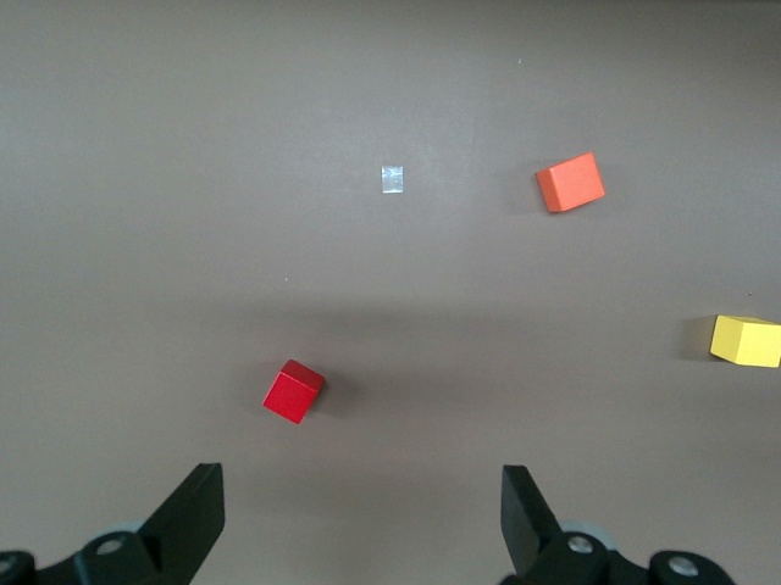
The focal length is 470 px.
The red block at pixel (294, 390) left of the gripper?
Yes
Estimate how much forward motion is left before the fingertips draw even with the red block at pixel (294, 390). [cm]
Approx. 36.7cm
